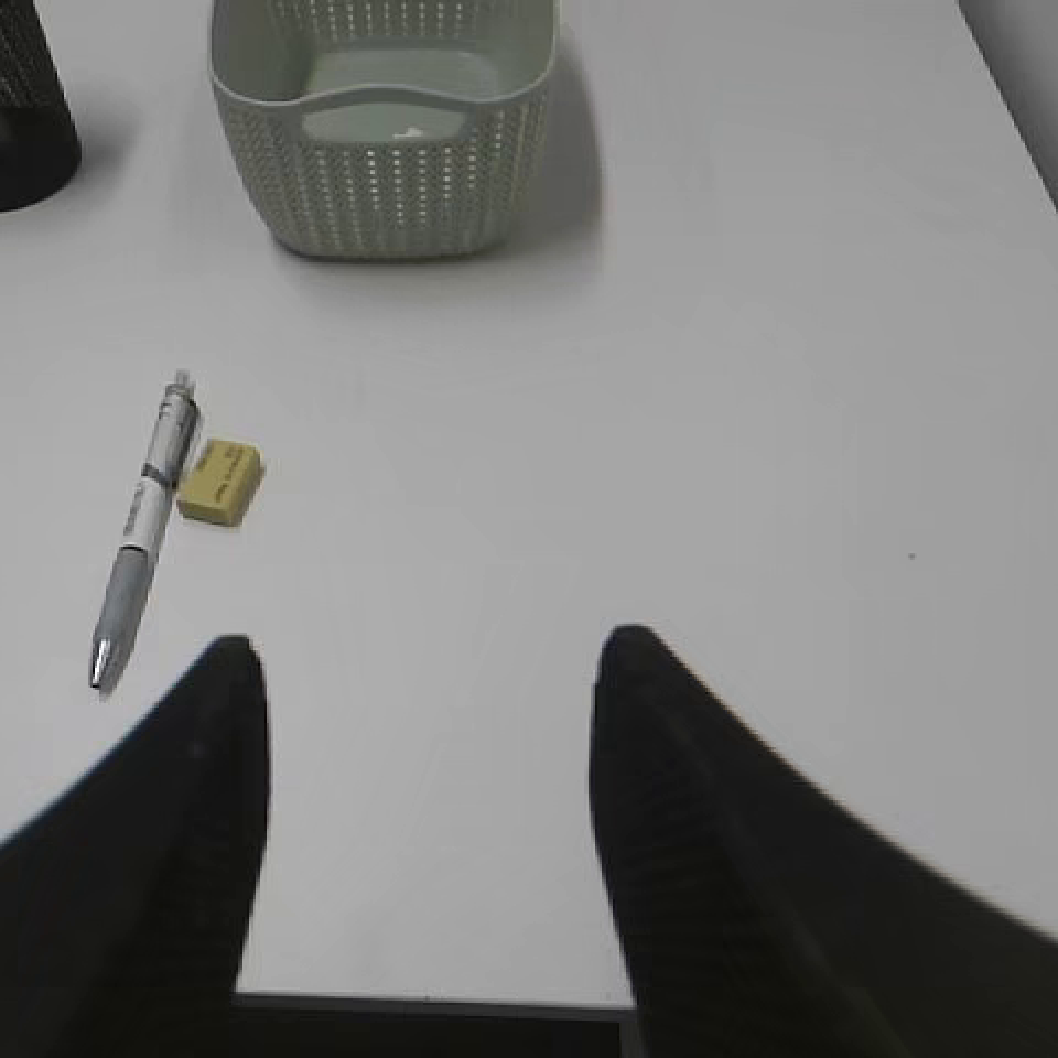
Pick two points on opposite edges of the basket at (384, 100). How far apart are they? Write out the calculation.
Real size ≈ 13.2 cm
Opposite edges: (223, 131), (543, 131)
Size in pixels = 543 - 223 = 320 px
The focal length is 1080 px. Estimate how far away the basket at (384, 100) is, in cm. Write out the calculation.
Depth = focal length × real size / size in pixels = 1080 × 13.2 / 320 = 44.5 cm
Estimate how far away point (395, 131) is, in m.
0.518
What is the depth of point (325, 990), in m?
0.308
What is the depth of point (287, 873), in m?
0.328
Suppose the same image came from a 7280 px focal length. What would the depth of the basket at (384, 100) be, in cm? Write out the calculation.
Depth = focal length × real size / size in pixels = 7280 × 13.2 / 320 = 300.3 cm
